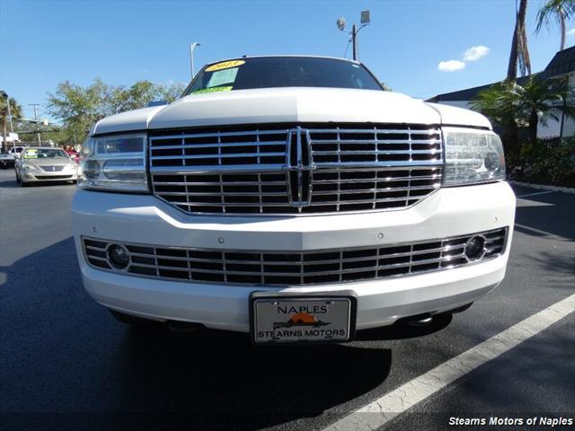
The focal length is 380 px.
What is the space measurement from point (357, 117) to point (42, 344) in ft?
8.45

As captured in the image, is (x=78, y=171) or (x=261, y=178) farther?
(x=78, y=171)

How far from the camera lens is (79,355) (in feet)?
8.13

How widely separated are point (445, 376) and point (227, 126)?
1.86 metres

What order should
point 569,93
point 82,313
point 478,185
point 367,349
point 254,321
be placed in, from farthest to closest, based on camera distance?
point 569,93 > point 82,313 > point 367,349 > point 478,185 > point 254,321

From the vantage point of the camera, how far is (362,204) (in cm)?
180

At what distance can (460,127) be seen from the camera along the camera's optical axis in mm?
1981

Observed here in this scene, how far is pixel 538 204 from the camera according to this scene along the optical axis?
822cm

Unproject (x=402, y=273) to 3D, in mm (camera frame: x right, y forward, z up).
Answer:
(546, 1804, -276)

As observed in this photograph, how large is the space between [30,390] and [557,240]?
599 centimetres

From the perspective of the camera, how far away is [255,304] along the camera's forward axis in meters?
1.65

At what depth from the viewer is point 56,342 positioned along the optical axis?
264 cm

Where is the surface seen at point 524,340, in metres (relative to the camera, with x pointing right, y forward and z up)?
(1.62, 2.59, -0.86)

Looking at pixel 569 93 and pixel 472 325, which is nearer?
pixel 472 325

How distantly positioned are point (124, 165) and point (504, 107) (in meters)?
13.8

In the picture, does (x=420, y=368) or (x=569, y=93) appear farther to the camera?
(x=569, y=93)

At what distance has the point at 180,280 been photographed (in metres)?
1.75

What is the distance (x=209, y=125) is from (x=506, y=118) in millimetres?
13885

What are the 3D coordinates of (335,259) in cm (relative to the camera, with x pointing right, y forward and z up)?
(22, 170, -20)

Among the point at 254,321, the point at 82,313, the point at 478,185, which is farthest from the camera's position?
the point at 82,313

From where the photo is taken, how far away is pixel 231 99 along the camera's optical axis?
5.90 feet

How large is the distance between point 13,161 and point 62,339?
3607 centimetres

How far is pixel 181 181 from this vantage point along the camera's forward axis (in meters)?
1.79
